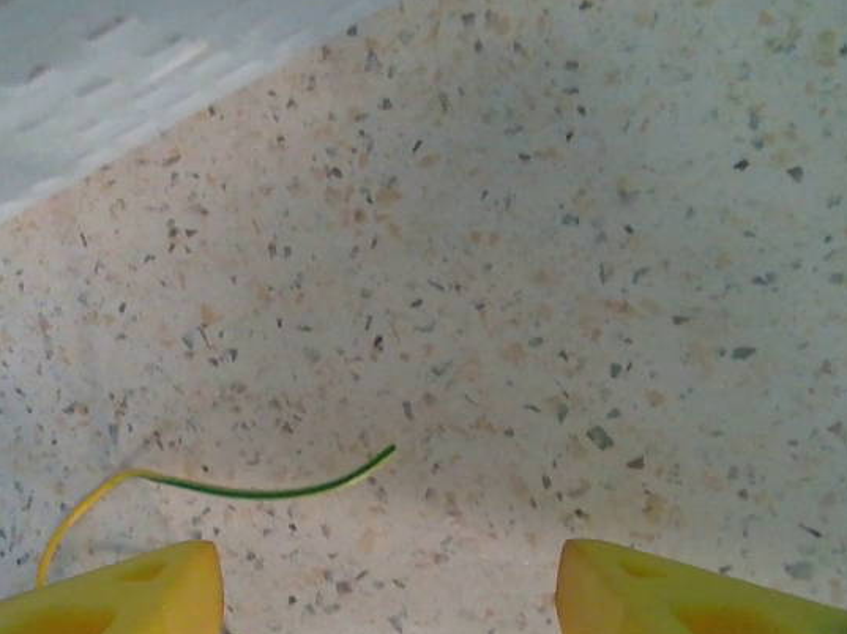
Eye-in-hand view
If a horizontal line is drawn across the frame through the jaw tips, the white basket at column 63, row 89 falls above it.
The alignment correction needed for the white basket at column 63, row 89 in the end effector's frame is 4.1 centimeters left and 6.7 centimeters up.
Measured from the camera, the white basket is 7.6 centimeters away.
